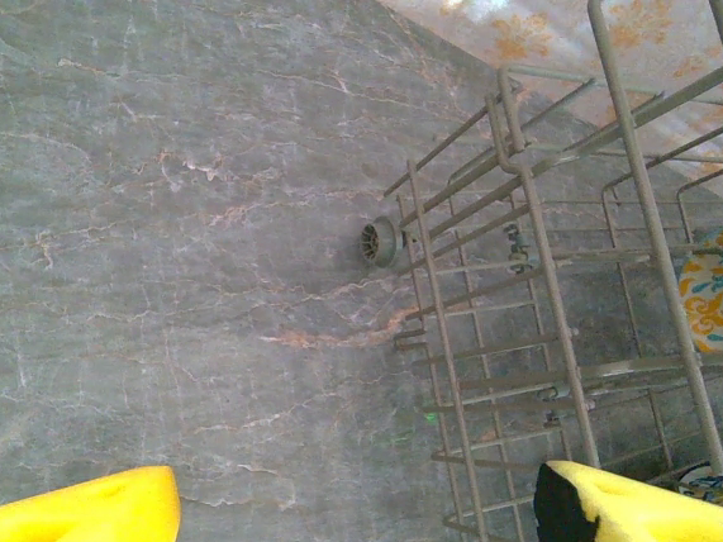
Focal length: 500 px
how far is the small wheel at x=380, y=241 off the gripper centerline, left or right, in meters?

right 0.016 m

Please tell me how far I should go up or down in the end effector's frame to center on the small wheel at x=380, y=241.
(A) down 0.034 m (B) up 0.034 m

A

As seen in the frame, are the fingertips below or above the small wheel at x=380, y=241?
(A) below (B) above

A

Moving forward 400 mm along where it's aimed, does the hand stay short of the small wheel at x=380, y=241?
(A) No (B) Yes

A

